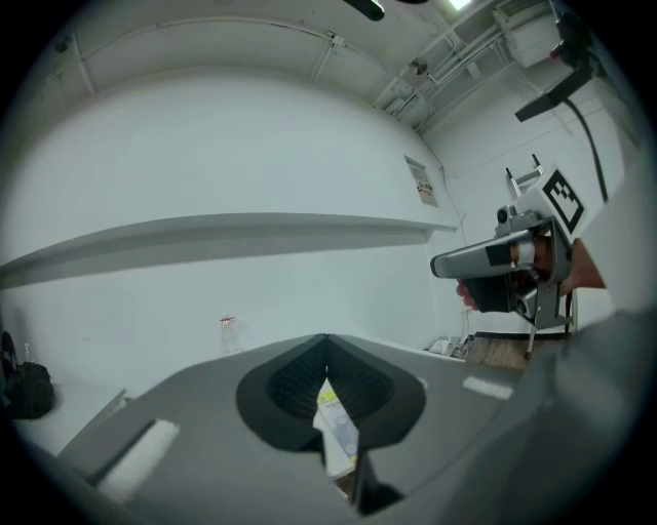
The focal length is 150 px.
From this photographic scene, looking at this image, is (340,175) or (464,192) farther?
(464,192)

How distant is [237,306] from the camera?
63.2cm

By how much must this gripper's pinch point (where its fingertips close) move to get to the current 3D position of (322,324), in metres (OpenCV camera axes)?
(-0.028, 0.285, 0.675)

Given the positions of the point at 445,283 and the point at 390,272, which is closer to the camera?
the point at 390,272

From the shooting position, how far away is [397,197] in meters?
1.04

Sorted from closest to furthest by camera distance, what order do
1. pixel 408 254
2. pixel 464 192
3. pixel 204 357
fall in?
pixel 204 357, pixel 408 254, pixel 464 192

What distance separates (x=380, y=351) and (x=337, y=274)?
2.650 feet

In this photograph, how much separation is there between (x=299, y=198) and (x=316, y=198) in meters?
0.09

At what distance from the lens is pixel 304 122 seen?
80.5 cm

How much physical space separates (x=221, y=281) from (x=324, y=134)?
3.488 feet

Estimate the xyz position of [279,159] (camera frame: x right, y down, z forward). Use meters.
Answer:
(-0.237, -0.514, 0.683)

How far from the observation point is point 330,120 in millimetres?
915

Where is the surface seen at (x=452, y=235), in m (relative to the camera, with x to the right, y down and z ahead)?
(1.464, -0.299, 1.506)

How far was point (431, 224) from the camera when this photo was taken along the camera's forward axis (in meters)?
1.21

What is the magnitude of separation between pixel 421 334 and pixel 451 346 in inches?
10.46

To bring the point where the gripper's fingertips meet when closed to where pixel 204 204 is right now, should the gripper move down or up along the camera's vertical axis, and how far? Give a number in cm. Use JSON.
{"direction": "up", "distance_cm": 27.9}

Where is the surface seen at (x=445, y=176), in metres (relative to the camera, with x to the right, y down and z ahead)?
(1.554, -1.107, 1.593)

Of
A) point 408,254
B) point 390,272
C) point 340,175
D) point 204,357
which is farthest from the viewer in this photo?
point 408,254

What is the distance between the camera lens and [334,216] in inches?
31.00

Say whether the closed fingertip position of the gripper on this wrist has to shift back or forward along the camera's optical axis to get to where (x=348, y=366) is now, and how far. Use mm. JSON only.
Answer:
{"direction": "back", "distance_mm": 26}

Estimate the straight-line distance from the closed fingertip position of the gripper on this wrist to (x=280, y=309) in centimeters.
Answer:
67.1

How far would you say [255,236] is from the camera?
0.73m

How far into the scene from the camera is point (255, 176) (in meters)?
0.61

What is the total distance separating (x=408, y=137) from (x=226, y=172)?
2.05 meters

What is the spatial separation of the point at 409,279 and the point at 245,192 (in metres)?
1.25

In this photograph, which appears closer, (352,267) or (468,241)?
(352,267)

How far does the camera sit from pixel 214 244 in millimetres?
634
